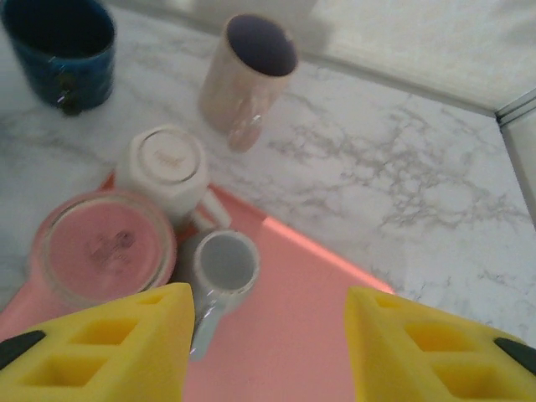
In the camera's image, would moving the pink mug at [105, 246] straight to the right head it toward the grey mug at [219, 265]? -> Yes
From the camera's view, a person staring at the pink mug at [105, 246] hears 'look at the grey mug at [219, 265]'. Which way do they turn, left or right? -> Right
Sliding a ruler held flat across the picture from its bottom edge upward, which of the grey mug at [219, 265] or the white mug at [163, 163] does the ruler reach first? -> The grey mug
